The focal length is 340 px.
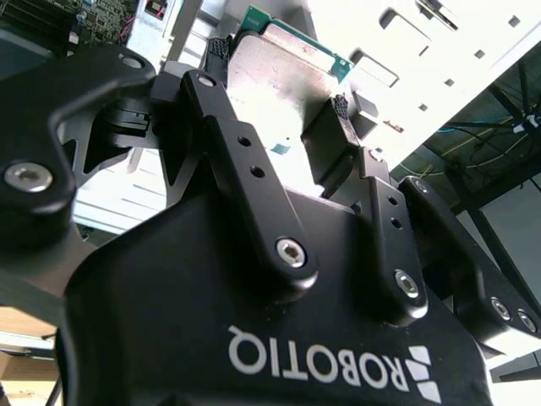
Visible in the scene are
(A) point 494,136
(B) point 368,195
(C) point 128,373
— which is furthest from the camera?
(A) point 494,136

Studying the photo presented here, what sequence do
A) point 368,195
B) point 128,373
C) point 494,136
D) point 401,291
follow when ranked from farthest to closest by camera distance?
point 494,136 → point 368,195 → point 401,291 → point 128,373

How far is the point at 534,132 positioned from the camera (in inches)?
39.57

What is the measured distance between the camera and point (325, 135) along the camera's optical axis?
0.166m

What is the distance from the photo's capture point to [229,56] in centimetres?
14.6

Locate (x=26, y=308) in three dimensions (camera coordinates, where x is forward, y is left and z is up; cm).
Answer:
(6.6, 4.8, -2.1)

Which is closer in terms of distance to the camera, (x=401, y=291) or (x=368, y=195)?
(x=401, y=291)

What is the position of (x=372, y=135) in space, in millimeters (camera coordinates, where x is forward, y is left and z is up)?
(449, -139, 89)

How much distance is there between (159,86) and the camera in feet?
0.377

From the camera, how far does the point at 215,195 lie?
0.284 feet

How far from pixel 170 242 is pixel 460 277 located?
90mm

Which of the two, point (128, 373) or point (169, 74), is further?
point (169, 74)

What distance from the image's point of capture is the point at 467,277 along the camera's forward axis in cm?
10.3

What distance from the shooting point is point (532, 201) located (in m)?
1.171

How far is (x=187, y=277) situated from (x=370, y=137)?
42.6cm

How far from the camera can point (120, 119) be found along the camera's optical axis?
110 millimetres

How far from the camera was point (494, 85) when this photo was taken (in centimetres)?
111.1

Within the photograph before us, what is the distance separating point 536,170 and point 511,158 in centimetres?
24.9

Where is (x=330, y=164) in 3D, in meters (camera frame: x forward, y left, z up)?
(0.157, -0.029, 0.017)

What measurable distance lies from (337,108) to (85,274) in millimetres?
135

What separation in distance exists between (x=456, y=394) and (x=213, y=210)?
70mm

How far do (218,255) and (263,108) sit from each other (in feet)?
0.354

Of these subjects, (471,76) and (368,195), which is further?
(471,76)
